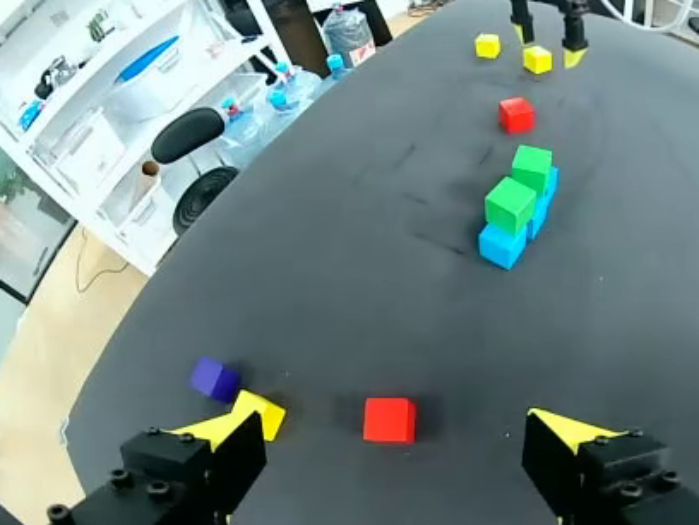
If the purple cube located at column 213, row 378 slid into the yellow cube located at column 487, row 43, which way would the yellow cube located at column 487, row 43 get knocked from the camera's view, right or left?
Answer:
Right.
To guide a person at the camera from the purple cube located at column 213, row 378 to the green cube located at column 509, row 201, do I say go left or right?
Answer:
Right.
A robot reported the yellow cube located at column 487, row 43 as the more distant object compared with the purple cube located at column 213, row 378. Was that report accurate?
Answer:
Yes.
If the image is split into two equal columns numbered 0 and 1 from the right, which holds the yellow cube located at column 487, row 43, column 0 or column 1?
Answer:
Column 0.
Seen from the reverse side of a transparent slide of this photo, which side of the green cube located at column 509, row 201 is the red cube located at column 388, row 416 on: right or left?
Answer:
Right.
If you scatter-plot the objects' pixel coordinates on matplotlib's default y-up axes without inverting them, which of the green cube located at column 509, row 201 or the purple cube located at column 213, row 378 is plotted higher?
Answer:
The purple cube.
